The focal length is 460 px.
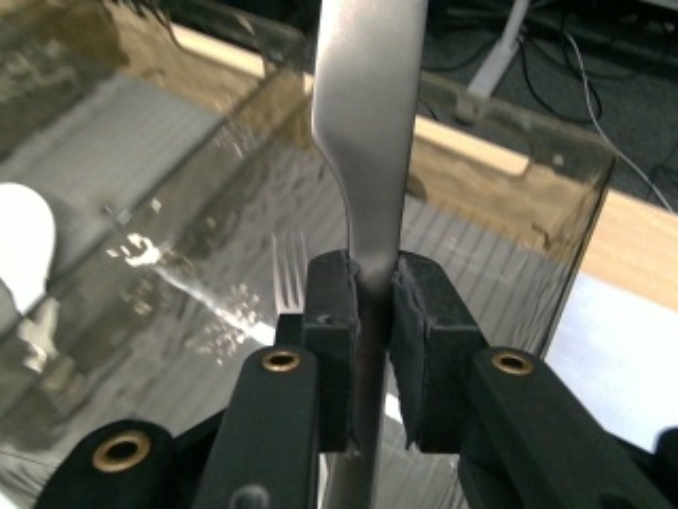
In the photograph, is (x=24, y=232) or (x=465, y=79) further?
(x=465, y=79)

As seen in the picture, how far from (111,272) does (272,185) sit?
10.8 centimetres

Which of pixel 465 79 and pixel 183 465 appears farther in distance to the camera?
pixel 465 79

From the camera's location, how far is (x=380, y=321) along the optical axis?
93mm

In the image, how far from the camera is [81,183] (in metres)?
0.301

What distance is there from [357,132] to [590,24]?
1.792 m

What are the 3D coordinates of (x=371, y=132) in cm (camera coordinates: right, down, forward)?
(0.6, -2.2, 8.4)

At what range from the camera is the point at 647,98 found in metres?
1.341

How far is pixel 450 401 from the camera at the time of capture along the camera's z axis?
75 millimetres

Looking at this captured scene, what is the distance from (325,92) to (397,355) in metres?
0.051

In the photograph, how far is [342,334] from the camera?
73 millimetres

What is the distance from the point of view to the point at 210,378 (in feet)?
0.772

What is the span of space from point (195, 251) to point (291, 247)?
0.065 m

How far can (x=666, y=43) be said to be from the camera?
57.80 inches

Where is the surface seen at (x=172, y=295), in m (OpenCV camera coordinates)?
(-0.082, 0.020, 0.225)

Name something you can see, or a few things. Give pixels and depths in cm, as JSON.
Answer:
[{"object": "metal utensil", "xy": [367, 138], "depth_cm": 8.4}]

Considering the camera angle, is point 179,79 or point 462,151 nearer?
point 462,151

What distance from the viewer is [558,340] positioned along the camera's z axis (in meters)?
0.253
